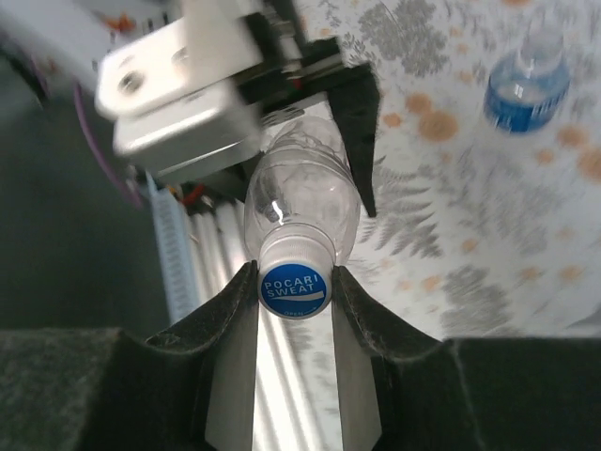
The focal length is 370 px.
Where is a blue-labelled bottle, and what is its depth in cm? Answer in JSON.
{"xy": [526, 89], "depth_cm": 31.0}
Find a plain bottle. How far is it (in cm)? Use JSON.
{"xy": [300, 197], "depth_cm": 16.8}
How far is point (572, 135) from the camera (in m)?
0.407
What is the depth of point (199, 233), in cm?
48.6
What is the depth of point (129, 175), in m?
0.547
